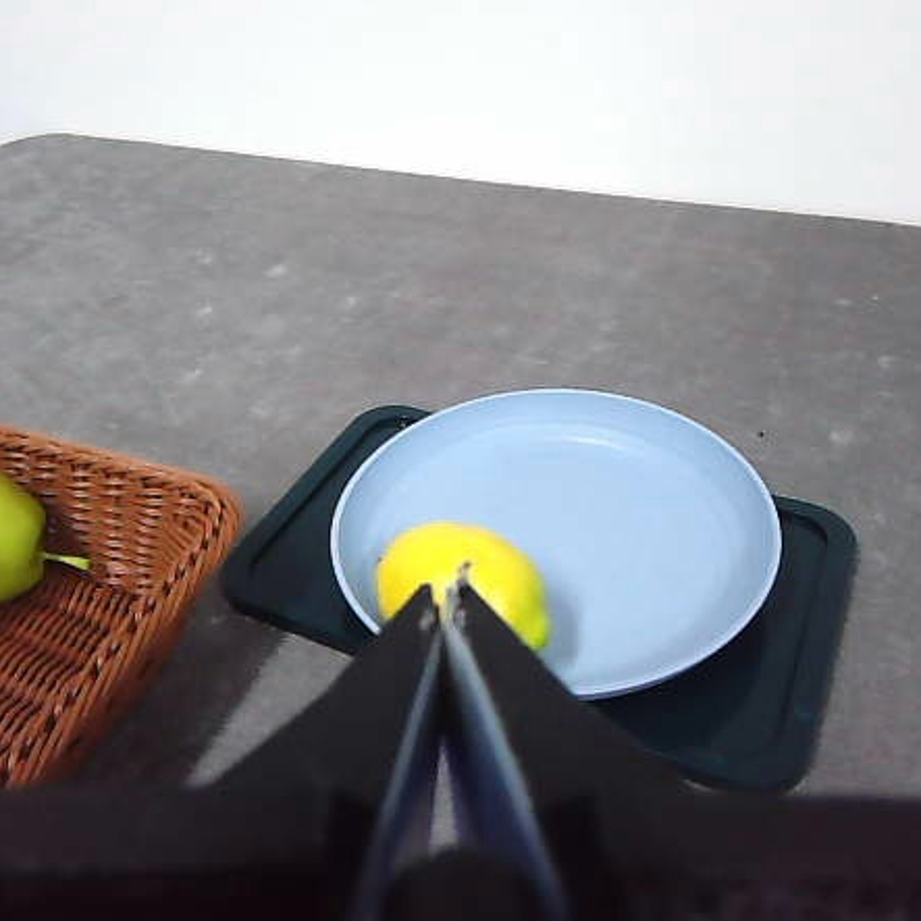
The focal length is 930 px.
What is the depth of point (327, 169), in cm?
87.5
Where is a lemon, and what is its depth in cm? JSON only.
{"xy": [493, 572], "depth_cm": 36.3}
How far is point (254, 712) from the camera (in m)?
0.392
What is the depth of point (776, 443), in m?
0.506
